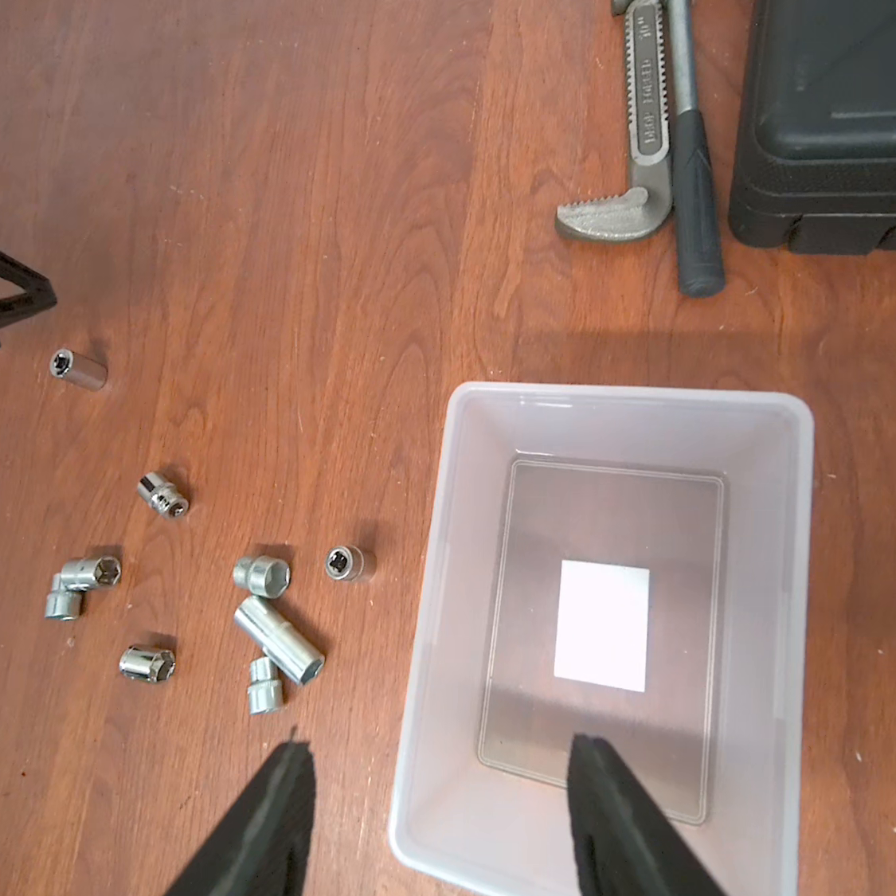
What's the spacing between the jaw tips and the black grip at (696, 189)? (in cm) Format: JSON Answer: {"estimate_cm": 24.8}
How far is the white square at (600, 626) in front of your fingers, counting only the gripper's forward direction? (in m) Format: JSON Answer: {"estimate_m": 0.111}
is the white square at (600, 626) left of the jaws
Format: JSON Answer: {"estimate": false}
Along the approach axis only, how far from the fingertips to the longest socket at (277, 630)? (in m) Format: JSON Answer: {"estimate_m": 0.139}
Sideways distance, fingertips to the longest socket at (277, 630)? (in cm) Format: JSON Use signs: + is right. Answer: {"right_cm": -8.4}
